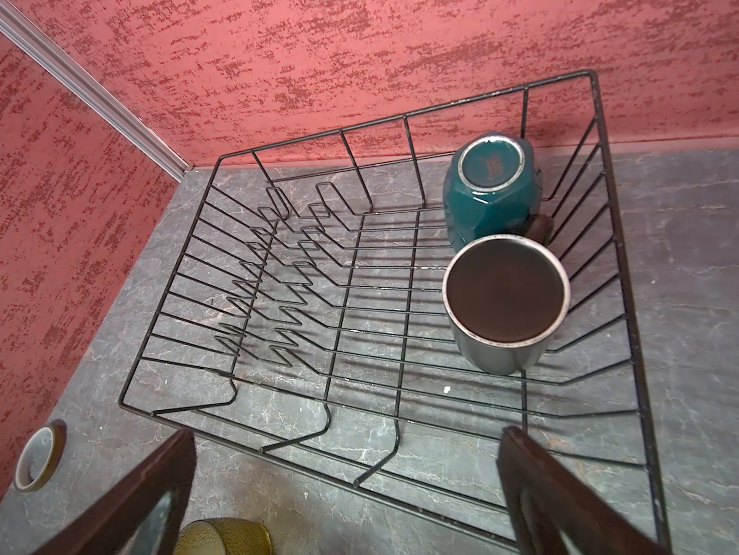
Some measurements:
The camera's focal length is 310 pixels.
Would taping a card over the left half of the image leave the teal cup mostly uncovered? Yes.
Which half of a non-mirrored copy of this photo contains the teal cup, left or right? Right.
